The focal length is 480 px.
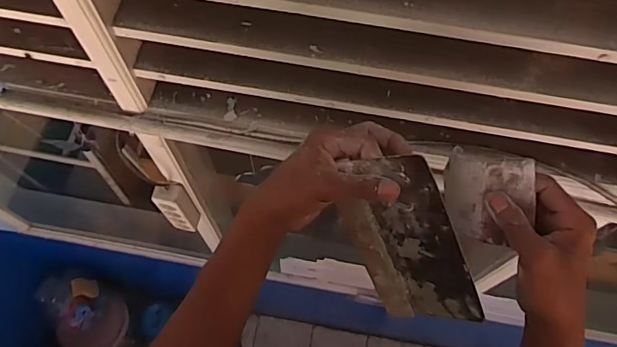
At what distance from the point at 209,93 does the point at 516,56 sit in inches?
17.55

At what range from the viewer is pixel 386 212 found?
0.461m

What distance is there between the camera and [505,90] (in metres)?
0.570

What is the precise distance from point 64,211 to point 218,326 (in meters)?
1.803

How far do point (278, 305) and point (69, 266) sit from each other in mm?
1065

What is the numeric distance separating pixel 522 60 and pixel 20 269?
2.069m

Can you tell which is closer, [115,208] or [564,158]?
[564,158]

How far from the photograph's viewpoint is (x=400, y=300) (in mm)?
516

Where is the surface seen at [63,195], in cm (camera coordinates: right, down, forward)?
(-101.2, 9.1, 199.1)

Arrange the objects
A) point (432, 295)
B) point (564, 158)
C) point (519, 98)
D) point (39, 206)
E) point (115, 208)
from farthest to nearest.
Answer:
point (115, 208) → point (39, 206) → point (564, 158) → point (519, 98) → point (432, 295)

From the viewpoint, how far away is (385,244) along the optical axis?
0.486m

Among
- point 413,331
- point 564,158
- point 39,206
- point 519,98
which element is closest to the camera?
point 519,98

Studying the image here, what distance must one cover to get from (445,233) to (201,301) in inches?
9.24

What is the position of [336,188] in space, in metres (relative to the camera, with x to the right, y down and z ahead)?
(0.025, 0.014, 0.430)

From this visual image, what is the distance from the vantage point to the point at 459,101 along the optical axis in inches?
26.32

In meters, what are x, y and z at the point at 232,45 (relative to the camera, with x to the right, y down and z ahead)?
(-0.094, -0.159, 0.597)

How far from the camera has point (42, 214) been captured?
1933mm

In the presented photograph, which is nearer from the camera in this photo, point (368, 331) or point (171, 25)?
point (171, 25)

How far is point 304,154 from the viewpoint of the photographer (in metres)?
0.447

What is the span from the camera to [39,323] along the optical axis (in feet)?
6.596

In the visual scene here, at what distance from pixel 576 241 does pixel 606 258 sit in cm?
141.2

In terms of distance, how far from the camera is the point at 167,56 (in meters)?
0.675

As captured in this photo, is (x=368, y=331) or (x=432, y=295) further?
(x=368, y=331)
